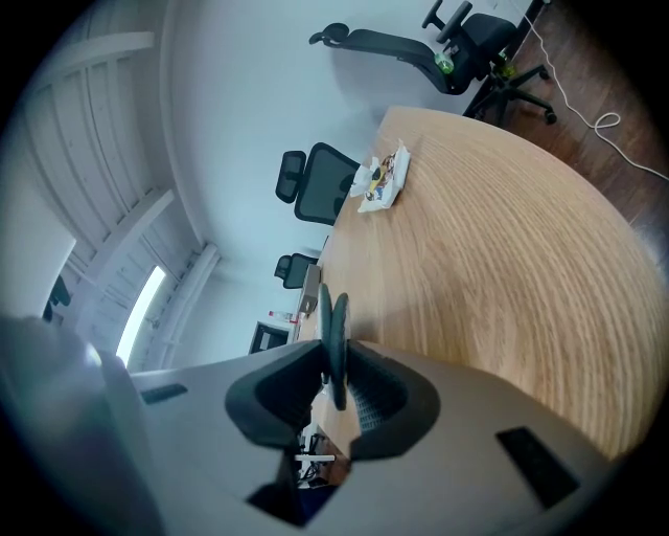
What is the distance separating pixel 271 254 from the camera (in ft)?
7.620

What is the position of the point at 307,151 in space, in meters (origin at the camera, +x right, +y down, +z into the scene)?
(-0.231, -0.986, 1.160)

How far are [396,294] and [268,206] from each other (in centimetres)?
183.5

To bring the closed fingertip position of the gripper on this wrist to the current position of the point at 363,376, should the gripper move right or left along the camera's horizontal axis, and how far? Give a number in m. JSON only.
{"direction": "right", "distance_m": 0.023}

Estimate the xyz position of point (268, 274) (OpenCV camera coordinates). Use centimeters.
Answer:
(-122.6, 13.6, 277.0)

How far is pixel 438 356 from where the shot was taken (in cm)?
9.6

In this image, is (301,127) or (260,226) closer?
(301,127)

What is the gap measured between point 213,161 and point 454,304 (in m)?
2.034

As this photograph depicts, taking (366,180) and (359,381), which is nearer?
(359,381)

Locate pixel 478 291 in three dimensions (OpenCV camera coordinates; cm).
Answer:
(9.4, 1.6, 8.3)

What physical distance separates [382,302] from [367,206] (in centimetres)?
19.1

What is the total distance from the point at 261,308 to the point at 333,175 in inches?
102.17

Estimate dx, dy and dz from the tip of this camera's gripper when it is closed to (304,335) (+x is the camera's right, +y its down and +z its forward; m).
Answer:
(-0.150, 0.300, 0.669)

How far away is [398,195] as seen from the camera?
0.221 meters

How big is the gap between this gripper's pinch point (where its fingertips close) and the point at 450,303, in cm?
9.7

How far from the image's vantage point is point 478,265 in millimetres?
87

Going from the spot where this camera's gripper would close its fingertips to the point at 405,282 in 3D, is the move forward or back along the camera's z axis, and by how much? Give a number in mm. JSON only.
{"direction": "forward", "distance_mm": 57}

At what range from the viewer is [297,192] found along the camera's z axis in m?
1.024

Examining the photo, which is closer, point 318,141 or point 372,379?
point 372,379

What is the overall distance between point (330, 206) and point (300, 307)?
68.6cm

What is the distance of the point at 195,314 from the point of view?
2205 millimetres

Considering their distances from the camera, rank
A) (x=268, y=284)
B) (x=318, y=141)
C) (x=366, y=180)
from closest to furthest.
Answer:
(x=366, y=180) → (x=318, y=141) → (x=268, y=284)

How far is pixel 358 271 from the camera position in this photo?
30.8cm

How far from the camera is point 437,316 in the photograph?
110 mm

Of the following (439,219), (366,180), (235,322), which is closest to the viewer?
(439,219)

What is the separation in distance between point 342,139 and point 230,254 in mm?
2448

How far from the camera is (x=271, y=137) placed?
41.67 inches
